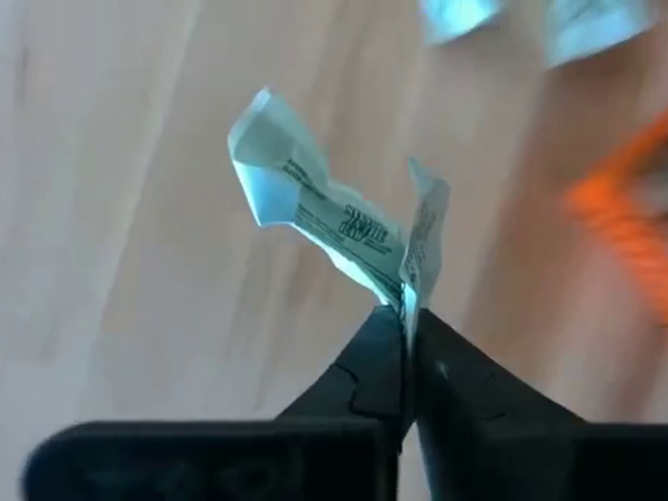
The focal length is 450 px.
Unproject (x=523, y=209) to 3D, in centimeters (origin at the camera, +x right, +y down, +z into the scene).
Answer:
(7.2, -1.5, 16.5)

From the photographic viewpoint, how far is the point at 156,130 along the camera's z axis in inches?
6.57

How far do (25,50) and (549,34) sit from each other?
18.8 centimetres

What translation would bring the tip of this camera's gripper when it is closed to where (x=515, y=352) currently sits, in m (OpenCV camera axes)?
(0.052, 0.019, 0.060)

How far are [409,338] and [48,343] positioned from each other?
147 millimetres

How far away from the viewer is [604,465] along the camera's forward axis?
3.4 cm

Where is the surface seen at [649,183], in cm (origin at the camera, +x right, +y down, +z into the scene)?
(10.4, -2.2, 14.1)

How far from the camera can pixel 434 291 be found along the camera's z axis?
168mm

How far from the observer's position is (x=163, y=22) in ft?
0.540

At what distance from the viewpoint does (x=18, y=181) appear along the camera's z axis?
16.9 cm

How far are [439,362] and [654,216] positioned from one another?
0.364ft

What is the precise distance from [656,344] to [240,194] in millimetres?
170

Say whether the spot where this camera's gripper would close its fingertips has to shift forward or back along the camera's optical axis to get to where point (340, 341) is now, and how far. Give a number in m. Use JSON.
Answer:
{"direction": "forward", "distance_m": 0.061}

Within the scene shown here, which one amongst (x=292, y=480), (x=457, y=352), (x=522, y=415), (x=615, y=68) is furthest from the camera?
(x=615, y=68)

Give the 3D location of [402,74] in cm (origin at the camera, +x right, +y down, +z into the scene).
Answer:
(2.5, -6.4, 16.3)

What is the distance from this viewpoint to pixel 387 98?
0.538 feet

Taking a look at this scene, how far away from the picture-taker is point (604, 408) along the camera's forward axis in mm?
168

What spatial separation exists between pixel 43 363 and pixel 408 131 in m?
0.160

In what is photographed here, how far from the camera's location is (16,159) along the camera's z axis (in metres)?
0.169

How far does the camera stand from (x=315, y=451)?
0.116 ft

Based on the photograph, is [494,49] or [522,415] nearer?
[522,415]

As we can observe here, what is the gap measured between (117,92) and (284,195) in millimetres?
112

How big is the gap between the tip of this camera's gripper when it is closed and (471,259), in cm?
6.9

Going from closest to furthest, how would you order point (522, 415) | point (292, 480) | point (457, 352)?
point (292, 480), point (522, 415), point (457, 352)

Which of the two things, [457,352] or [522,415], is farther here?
[457,352]

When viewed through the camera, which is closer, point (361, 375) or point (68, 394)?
point (361, 375)

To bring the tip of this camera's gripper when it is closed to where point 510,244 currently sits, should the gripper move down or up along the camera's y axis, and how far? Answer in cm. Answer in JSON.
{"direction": "up", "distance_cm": 2.2}
